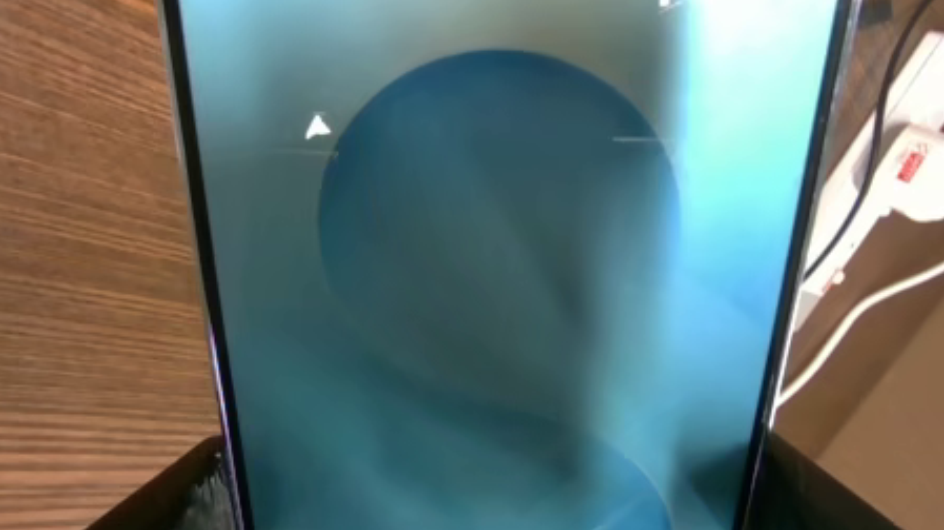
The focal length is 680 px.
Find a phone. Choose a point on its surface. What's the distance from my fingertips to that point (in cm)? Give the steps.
Where the fingertips would meet: pixel (484, 474), depth ≈ 9.5 cm
Phone: pixel (505, 43), depth ≈ 7.1 cm
Ahead = object depth - fingertip depth = 7.1 - 9.5 = -2.4 cm
Right of the fingertips ≈ 0.2 cm
Down from the fingertips ≈ -5.4 cm
Straight-line distance = √(ahead² + right² + down²) = √((-2.4)² + 0.2² + (-5.4)²) = 5.9 cm
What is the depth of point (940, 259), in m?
0.653
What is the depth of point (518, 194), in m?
0.077
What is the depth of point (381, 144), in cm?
7.5
